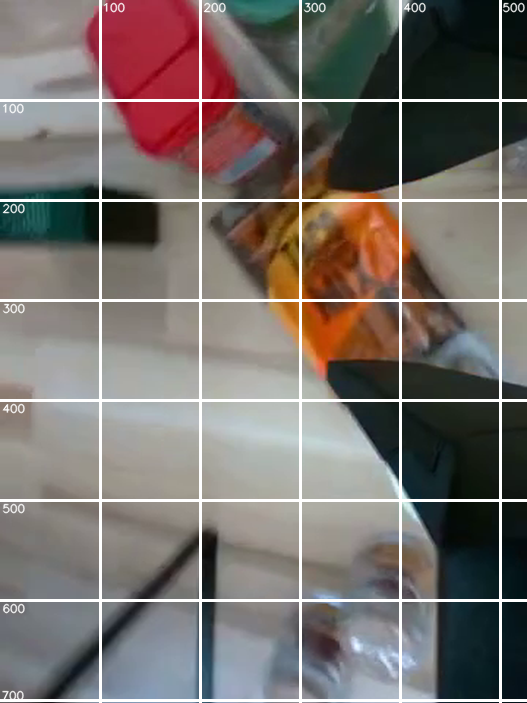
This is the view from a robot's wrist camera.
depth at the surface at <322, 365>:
0.235 m.
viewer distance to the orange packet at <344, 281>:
0.224 m.
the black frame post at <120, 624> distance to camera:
0.215 m.
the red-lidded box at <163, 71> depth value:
0.175 m.
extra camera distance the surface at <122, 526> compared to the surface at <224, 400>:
0.042 m.
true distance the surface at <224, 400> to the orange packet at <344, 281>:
0.102 m.
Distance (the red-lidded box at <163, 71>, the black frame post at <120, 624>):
0.233 m.
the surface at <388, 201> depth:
0.228 m.
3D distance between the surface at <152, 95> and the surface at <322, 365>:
0.140 m.
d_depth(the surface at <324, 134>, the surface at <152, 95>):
0.054 m.
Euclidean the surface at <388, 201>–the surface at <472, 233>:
0.042 m.
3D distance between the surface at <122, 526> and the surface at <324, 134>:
0.272 m.
